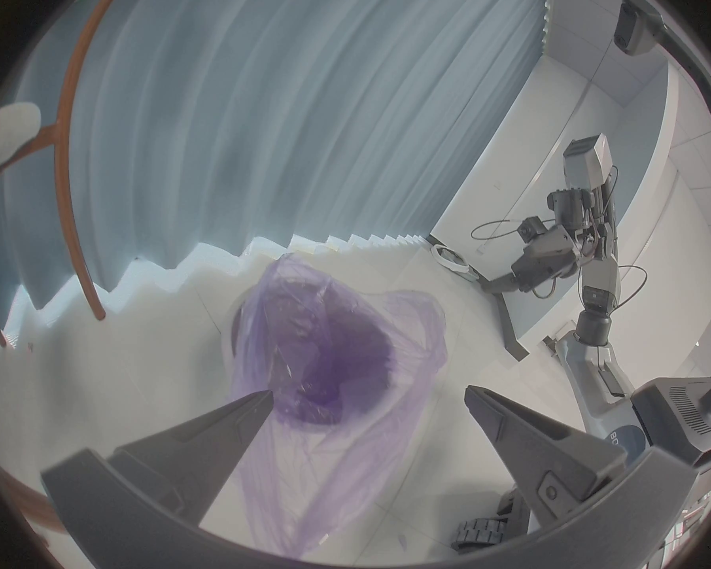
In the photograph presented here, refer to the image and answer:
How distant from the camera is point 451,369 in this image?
0.682 m

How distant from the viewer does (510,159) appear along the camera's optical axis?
1.515 meters

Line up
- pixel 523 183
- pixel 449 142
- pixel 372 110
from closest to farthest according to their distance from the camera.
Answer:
pixel 372 110
pixel 449 142
pixel 523 183

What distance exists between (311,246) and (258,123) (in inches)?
22.79

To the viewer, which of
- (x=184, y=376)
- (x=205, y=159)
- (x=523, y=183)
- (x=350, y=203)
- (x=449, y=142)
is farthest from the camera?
(x=523, y=183)

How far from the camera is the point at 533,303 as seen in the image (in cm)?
106.1

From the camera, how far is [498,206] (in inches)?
67.62

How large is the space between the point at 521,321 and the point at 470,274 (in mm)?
771

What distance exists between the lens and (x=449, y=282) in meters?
1.453

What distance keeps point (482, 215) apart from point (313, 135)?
1938 mm

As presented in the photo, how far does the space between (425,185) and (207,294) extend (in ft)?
4.521

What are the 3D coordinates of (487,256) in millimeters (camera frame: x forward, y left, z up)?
(1908, -1386, 301)

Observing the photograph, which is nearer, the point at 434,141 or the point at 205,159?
the point at 205,159

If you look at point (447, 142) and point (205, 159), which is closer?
point (205, 159)

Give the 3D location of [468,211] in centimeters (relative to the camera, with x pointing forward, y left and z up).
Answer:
(190.1, -117.2, 77.0)

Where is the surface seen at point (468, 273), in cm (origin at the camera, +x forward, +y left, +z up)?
(176.3, -106.2, 11.4)

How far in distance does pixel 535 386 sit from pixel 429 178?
4.847 ft

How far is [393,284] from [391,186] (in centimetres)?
52.8

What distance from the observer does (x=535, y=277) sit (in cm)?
23.0

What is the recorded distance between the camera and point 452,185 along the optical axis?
5.494 ft

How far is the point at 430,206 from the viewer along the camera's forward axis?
5.302ft

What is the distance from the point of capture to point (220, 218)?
1.721 ft
